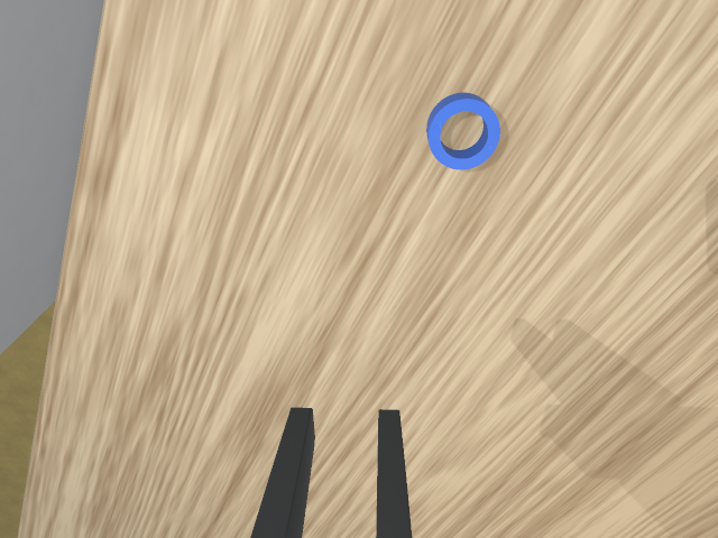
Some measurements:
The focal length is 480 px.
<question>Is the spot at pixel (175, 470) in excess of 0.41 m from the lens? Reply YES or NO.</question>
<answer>YES.</answer>
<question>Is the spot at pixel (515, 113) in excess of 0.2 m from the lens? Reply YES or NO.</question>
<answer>YES.</answer>
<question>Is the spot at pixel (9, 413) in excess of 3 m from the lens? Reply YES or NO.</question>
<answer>NO.</answer>
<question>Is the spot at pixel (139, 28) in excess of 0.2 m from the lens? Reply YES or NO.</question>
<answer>YES.</answer>
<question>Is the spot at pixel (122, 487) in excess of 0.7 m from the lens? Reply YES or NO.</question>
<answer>NO.</answer>
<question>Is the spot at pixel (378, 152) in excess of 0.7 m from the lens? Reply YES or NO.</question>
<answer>NO.</answer>
